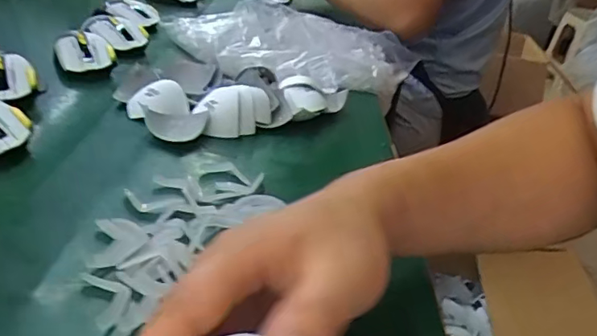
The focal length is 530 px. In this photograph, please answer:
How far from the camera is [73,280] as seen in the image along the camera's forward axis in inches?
12.78

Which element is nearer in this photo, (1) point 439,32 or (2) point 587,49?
(1) point 439,32

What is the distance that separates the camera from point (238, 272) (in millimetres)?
225

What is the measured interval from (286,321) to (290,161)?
1.052ft

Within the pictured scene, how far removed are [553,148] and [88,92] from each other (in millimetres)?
482

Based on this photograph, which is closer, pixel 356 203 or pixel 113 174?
pixel 356 203

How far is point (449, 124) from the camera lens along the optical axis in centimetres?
111.5

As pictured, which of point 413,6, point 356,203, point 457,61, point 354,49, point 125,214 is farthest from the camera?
point 457,61

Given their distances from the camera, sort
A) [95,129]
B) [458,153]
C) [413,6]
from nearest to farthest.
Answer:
[458,153] → [95,129] → [413,6]

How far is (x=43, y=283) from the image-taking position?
32.1 cm

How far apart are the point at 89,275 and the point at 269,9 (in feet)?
1.743

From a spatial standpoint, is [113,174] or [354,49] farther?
[354,49]

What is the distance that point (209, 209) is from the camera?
1.335 feet

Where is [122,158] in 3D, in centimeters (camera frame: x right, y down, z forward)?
(-15.3, -0.8, 46.6)

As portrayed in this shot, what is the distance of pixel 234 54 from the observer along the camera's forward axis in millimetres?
666

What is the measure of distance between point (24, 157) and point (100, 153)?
66 mm

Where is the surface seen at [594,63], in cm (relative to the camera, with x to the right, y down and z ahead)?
(137.0, -48.1, 246.5)

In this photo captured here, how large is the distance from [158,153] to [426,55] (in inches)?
24.79

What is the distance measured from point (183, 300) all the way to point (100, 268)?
0.149 m

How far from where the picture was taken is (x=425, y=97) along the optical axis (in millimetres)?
1053

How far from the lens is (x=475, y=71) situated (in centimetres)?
103.9

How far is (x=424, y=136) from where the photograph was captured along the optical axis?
112.6 cm

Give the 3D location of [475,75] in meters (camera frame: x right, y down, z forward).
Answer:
(0.345, -0.180, 1.042)
